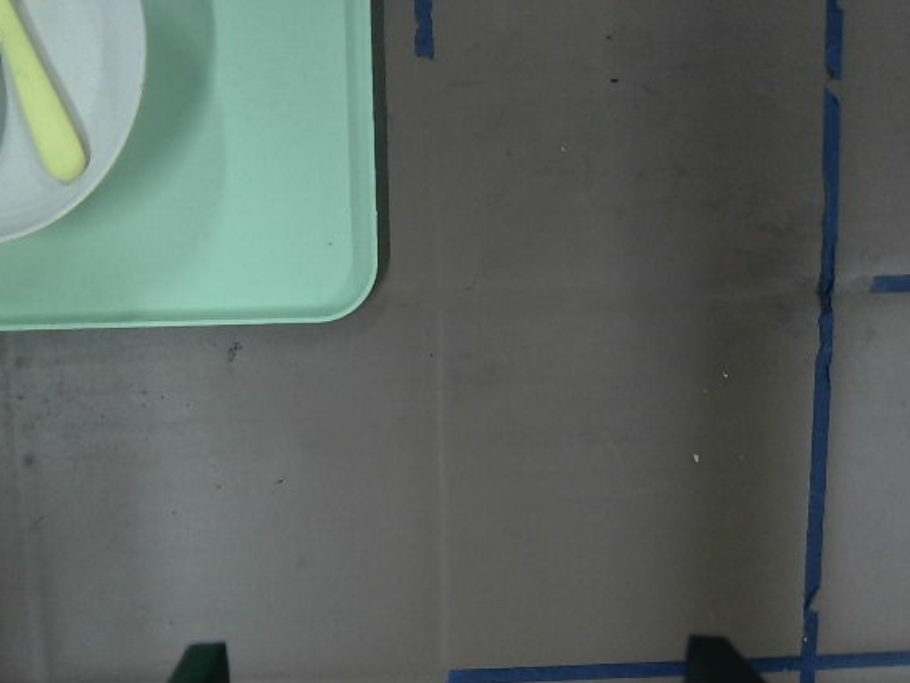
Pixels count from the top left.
> Would lifting the plate seen at (91, 41) straight up in the picture leave it on the right side of the image?
no
> Reading the photo right to left like a line of Arabic text, do you come to the plate seen at (91, 41) before or after the photo's centre?
after
